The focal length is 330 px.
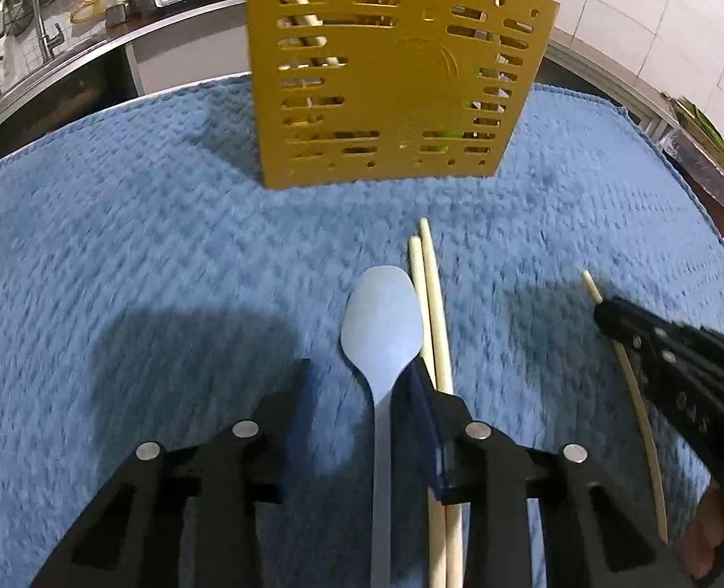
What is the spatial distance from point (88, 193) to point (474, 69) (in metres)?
0.256

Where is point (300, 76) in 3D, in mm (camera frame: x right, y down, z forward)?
(-27, -96, 121)

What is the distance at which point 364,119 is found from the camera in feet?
0.492

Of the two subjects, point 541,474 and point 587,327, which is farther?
point 587,327

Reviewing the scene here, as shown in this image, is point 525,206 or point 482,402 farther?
point 525,206

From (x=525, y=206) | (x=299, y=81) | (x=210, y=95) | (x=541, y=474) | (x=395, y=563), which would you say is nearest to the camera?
(x=541, y=474)

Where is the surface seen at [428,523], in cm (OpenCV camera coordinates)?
(2.5, 8.5, 9.9)

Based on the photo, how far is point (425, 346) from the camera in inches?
5.19

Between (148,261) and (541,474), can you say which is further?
(148,261)

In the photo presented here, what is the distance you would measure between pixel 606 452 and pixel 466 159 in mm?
185

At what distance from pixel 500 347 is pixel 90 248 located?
226mm

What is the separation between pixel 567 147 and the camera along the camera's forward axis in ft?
0.816

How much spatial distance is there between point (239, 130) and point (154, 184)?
0.073 metres

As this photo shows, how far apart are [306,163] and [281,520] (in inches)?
6.58

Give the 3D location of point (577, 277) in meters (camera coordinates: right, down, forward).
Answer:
(0.129, -0.009, 0.166)

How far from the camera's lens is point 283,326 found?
13.4cm

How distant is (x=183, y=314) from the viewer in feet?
0.431

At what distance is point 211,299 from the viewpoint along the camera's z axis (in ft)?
0.448

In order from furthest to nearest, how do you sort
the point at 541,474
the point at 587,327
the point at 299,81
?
the point at 587,327 → the point at 299,81 → the point at 541,474

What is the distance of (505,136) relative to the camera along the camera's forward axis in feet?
0.572

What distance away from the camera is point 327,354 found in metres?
0.130

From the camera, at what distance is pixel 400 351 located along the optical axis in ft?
0.413

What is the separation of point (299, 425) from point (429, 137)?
0.519ft
